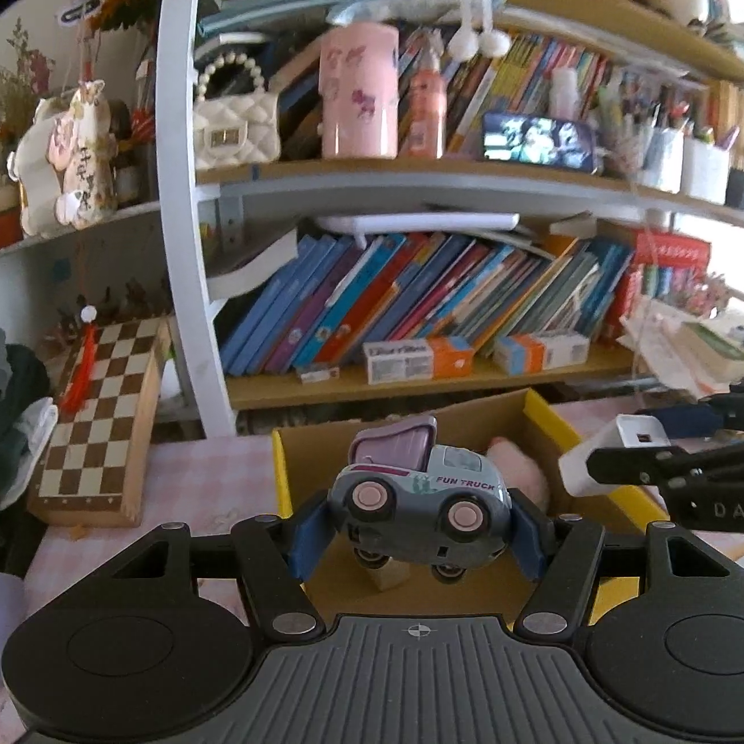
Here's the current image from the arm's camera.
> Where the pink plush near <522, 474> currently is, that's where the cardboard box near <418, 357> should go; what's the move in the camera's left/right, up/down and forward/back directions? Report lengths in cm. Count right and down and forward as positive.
9.3, 11.8, -20.9
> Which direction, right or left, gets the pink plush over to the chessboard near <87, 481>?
left
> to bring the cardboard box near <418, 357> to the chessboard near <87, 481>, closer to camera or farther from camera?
closer
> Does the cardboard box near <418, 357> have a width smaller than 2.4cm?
No.
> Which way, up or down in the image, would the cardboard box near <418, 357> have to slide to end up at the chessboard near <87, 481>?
down
